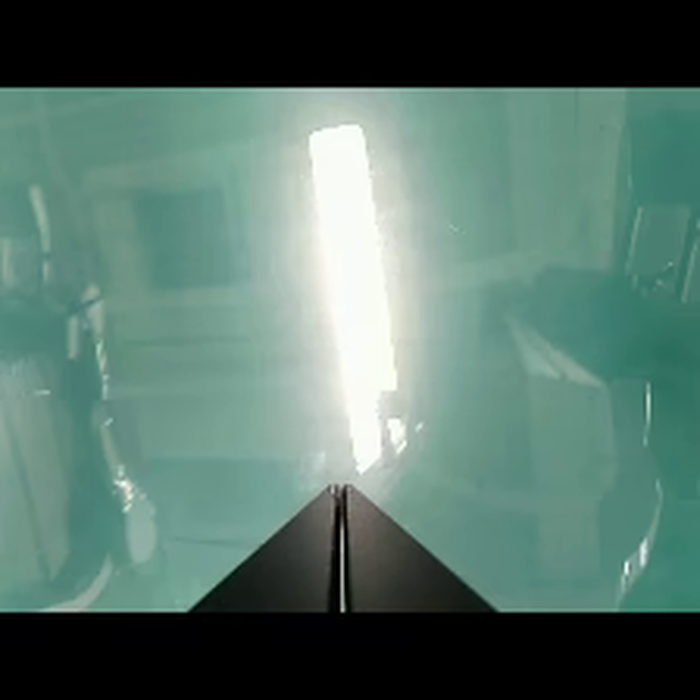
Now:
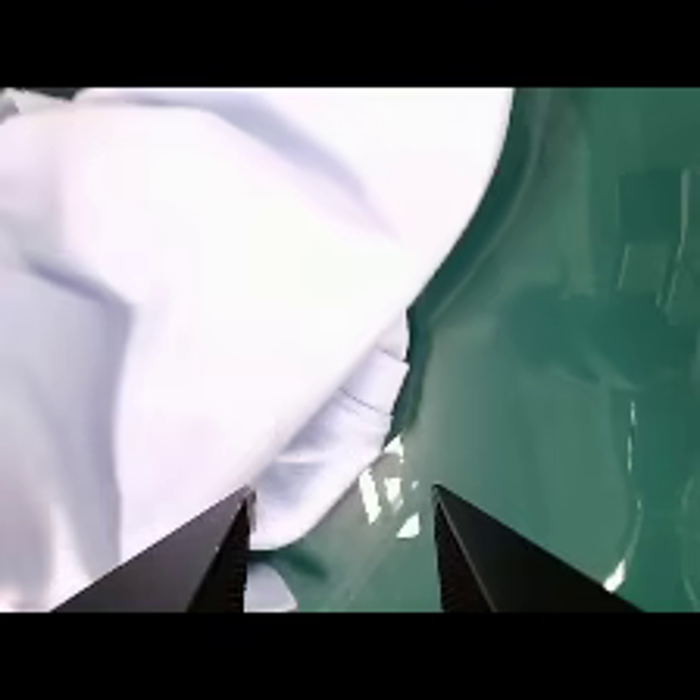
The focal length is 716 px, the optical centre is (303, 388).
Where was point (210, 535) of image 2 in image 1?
on the gripper
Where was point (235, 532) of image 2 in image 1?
on the gripper
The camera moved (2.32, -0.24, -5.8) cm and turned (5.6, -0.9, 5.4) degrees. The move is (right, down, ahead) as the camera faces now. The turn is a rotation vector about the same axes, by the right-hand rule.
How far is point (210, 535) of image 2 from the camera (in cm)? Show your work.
Match in image 1: it moves with the camera, so can't triangulate
Estimated depth ≈ 13.6 cm
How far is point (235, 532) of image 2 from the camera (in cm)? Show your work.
Match in image 1: it moves with the camera, so can't triangulate
Estimated depth ≈ 14.5 cm
